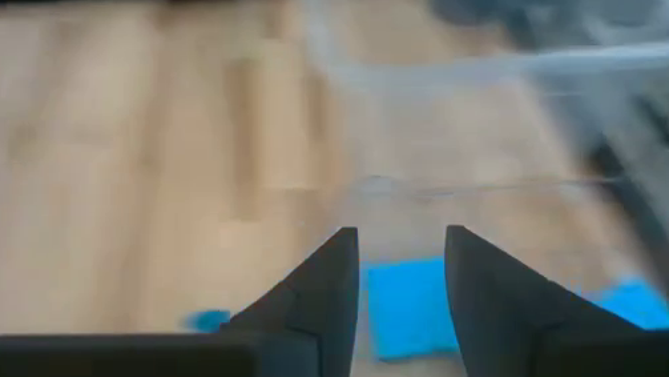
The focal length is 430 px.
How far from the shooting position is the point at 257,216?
1.154 feet

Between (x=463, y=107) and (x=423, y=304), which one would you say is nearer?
(x=423, y=304)

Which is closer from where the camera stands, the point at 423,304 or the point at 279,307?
the point at 279,307

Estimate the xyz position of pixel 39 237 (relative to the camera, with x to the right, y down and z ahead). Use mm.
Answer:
(-225, 37, 347)

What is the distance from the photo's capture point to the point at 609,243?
328 millimetres

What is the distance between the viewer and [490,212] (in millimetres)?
348

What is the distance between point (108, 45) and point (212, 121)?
0.17 meters

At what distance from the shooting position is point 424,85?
23.0cm

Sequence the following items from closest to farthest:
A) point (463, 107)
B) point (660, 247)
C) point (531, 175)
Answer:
point (660, 247)
point (531, 175)
point (463, 107)

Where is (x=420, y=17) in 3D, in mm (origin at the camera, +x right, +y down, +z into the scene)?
(103, -202, 498)

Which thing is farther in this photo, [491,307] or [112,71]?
[112,71]

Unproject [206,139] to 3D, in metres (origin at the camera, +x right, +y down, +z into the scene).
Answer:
(-0.115, -0.045, 0.399)

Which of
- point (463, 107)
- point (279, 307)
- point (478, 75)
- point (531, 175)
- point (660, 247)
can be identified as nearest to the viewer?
point (279, 307)

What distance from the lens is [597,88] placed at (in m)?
0.28

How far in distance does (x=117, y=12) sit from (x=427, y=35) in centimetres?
36.2

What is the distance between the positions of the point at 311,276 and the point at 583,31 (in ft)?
1.23

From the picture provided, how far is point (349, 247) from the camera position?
0.09m

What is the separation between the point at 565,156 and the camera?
1.234 ft

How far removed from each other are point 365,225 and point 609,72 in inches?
7.92

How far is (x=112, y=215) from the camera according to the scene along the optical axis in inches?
14.03

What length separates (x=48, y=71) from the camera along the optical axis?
1.490 feet

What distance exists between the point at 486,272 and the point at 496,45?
454 millimetres

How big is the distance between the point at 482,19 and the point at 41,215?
469 millimetres
